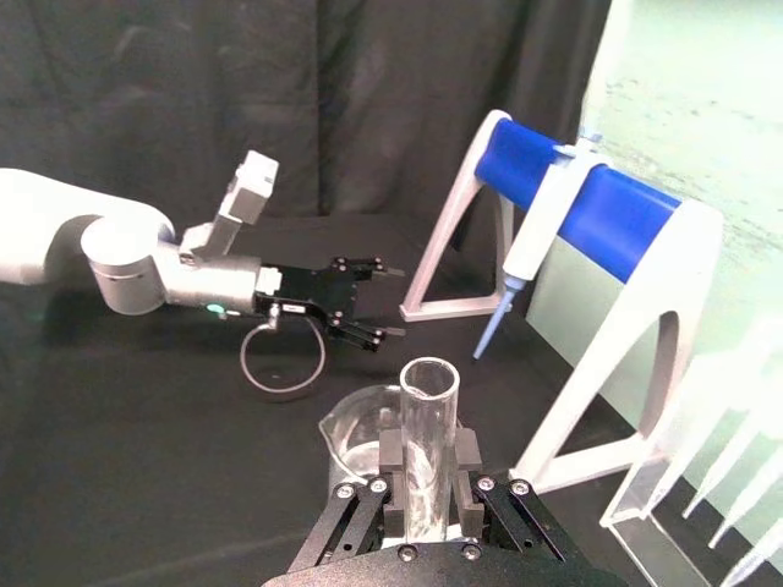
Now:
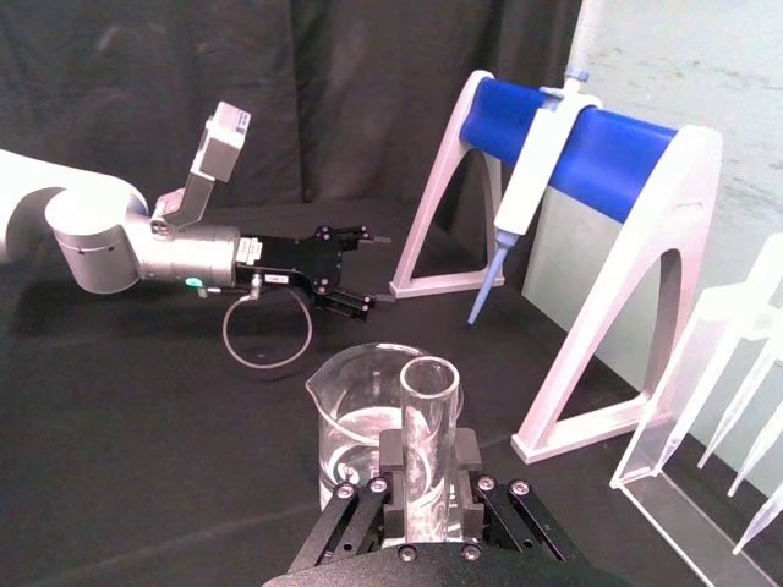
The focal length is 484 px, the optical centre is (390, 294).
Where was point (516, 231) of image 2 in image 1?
[524, 277]
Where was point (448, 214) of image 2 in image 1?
[460, 236]
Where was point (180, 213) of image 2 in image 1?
[207, 248]
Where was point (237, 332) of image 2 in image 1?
[254, 351]
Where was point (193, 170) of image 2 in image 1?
[222, 213]
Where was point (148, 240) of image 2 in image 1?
[176, 269]
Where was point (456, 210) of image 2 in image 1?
[469, 228]
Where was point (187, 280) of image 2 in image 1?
[210, 306]
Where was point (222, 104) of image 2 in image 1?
[252, 153]
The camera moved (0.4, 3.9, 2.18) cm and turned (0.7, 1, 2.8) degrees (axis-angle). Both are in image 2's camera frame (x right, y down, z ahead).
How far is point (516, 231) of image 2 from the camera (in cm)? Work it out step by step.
Same point in image 1: (524, 277)
Lens distortion: small
With the camera's turn undone = (524, 277) rotated by (-0.7, -1, -2.8) degrees = (514, 277)
Shift in y = 277 - 231 = 46 px
Pixels from centre = 277 - 294 = -17 px
Depth = (focal length * move down - pixels from centre * move ahead) / shift = (484 * 3.9 - (-17) * 2.18) / 46 = (1887.6 - (-37.06)) / 46 = 1924.66 / 46 = 41.8 cm
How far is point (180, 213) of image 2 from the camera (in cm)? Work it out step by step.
Same point in image 1: (207, 248)
Lens distortion: small
With the camera's turn undone = (207, 248) rotated by (-0.7, -1, -2.8) degrees = (196, 263)
Shift in y = 263 - 213 = 50 px
Pixels from centre = 263 - 294 = -31 px
Depth = (focal length * move down - pixels from centre * move ahead) / shift = (484 * 3.9 - (-31) * 2.18) / 50 = (1887.6 - (-67.58)) / 50 = 1955.18 / 50 = 39.1 cm
